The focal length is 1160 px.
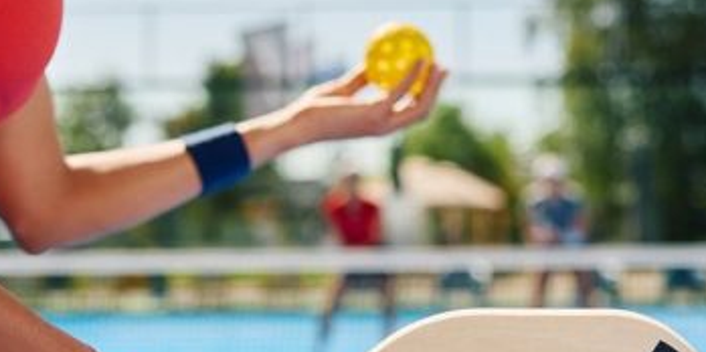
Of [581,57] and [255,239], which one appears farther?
[581,57]

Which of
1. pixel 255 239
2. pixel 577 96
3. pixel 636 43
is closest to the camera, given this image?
pixel 255 239

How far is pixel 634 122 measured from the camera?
67.7 ft

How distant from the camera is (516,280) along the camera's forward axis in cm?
1756

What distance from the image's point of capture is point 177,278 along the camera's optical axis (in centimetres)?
1565

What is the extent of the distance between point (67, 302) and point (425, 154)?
3097cm

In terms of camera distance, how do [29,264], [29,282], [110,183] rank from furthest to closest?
[29,282]
[29,264]
[110,183]

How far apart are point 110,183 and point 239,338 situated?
10.8 meters

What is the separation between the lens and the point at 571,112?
73.4 feet

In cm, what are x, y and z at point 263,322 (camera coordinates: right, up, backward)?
(-107, -176, -1377)

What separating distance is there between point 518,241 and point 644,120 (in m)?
3.16

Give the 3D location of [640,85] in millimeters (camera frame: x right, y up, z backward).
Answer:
(4476, 1399, -18148)

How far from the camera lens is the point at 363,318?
14507 millimetres

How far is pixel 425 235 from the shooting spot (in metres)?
18.8

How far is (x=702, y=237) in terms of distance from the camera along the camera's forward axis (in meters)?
21.3

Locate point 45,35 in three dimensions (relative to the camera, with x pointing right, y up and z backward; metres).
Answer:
(-0.30, 0.14, -1.12)

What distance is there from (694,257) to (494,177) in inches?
1332

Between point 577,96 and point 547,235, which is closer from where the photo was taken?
point 547,235

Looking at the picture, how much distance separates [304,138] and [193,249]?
14.9 metres

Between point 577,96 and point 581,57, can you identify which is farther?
point 581,57

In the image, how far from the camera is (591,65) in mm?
27867

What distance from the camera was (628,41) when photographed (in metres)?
27.9

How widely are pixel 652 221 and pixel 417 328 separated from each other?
55.0 ft
